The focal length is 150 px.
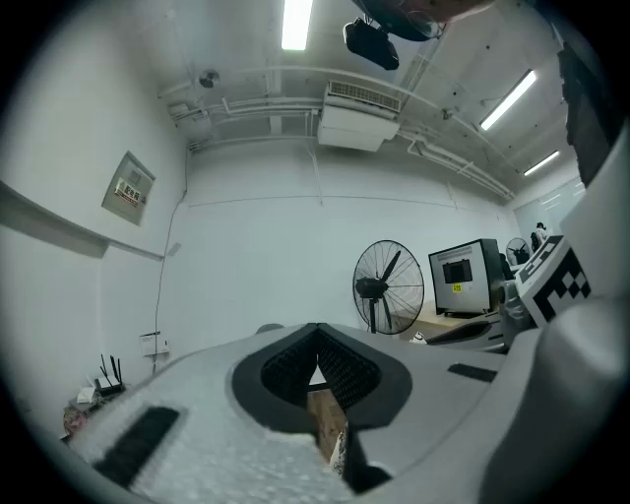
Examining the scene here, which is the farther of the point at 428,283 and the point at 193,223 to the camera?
the point at 428,283

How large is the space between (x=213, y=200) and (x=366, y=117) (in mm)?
2157

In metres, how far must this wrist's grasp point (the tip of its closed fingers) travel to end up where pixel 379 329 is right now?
1.242

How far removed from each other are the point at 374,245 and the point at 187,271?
198.5 cm

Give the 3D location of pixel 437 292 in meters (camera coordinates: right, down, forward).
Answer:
(0.948, 0.325, 0.947)

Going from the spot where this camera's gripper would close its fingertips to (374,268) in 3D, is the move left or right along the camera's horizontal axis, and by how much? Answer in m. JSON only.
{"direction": "right", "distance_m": 0.536}

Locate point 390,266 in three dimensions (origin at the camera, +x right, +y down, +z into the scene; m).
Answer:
(0.594, 0.120, 1.110)

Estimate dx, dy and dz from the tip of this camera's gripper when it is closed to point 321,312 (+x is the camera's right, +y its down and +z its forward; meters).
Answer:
(0.049, 0.572, 1.336)

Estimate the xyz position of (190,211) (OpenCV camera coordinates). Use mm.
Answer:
(-1568, -503, 1504)

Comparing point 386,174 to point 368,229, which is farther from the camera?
point 386,174

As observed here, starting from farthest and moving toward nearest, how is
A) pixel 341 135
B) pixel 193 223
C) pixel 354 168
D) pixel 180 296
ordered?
pixel 354 168 > pixel 341 135 > pixel 193 223 > pixel 180 296

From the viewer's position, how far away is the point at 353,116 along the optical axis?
140.2 centimetres

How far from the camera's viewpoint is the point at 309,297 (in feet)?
4.813

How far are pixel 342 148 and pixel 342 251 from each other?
1.715 meters

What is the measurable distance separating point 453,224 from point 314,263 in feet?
8.460

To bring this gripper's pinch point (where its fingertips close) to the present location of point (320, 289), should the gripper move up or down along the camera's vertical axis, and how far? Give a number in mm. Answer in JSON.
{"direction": "down", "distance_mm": 346}

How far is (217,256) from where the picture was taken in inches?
56.34

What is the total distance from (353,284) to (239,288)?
3.906 ft

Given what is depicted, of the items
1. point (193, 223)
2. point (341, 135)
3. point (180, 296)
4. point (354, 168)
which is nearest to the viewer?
point (180, 296)

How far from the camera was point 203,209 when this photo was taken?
1.535 metres

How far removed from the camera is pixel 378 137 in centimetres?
168.6

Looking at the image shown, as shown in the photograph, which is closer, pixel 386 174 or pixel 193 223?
pixel 193 223

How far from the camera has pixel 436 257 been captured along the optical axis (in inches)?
36.99

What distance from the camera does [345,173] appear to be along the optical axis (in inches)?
76.17

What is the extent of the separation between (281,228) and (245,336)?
46.60 inches

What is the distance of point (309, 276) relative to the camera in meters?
1.523

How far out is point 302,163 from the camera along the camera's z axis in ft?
6.171
